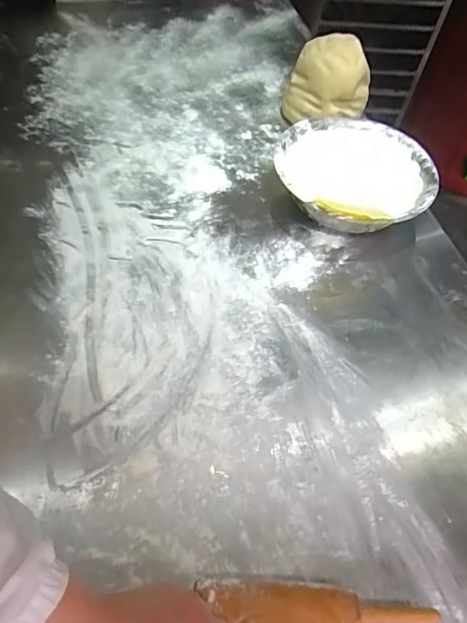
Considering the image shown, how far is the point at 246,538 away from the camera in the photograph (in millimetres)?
527

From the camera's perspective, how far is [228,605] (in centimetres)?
44.3

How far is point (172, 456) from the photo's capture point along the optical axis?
572 mm

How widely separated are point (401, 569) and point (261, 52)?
1.14m

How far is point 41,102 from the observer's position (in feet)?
3.27

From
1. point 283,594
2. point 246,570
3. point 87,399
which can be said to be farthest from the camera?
point 87,399

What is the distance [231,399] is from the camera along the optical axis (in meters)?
0.62

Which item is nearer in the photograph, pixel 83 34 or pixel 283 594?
pixel 283 594

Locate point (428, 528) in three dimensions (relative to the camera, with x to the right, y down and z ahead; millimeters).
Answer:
(237, 263, 554)

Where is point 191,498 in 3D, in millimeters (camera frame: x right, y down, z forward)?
(-51, 225, 548)

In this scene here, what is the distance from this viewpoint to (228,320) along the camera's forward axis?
0.70 m

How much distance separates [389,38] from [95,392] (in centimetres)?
183.2

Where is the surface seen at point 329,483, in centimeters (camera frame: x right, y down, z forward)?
(12.0, 21.6, 57.5)

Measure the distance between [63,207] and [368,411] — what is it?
1.978 feet

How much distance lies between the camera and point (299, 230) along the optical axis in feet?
2.71

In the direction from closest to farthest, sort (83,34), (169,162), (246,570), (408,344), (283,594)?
(283,594) → (246,570) → (408,344) → (169,162) → (83,34)

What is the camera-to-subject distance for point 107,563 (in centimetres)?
49.3

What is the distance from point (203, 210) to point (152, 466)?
1.541ft

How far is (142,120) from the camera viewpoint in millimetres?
994

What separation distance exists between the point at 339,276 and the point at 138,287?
327 mm

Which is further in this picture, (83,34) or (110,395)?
(83,34)

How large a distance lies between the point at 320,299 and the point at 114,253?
343 mm

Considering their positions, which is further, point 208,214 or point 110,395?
point 208,214
